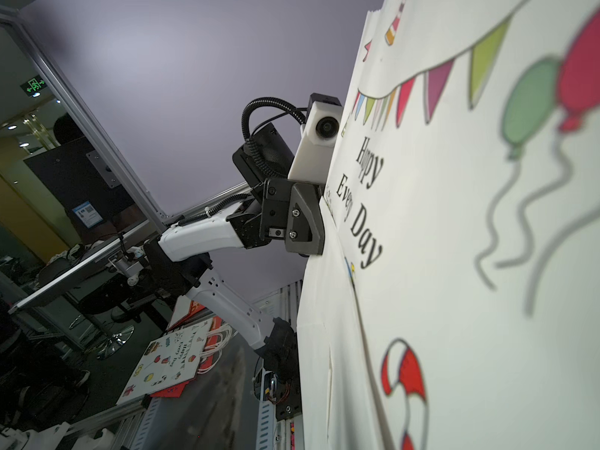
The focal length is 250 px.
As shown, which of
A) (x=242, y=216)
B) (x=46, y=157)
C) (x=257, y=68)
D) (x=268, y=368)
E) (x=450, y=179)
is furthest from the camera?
(x=46, y=157)

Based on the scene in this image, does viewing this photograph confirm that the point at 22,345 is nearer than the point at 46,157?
No

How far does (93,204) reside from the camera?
79.8 cm

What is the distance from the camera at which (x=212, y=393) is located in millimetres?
699

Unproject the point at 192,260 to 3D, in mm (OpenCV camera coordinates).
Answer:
(-198, 61, 474)

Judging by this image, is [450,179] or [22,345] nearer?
[450,179]

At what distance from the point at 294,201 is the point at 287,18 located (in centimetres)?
58.0

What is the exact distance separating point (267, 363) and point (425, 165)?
597mm

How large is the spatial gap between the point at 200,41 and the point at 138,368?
3.207 feet

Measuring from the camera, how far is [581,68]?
1.55 inches

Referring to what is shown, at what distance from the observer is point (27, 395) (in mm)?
2108

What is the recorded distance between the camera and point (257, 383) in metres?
0.663

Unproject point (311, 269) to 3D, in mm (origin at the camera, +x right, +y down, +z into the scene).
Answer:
(10, 35, 215)

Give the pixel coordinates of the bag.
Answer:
(490, 233)

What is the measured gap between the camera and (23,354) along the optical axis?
7.086 ft

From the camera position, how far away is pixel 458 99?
0.059m

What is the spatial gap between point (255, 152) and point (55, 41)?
67.8 centimetres

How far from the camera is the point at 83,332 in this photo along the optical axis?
2.949 metres
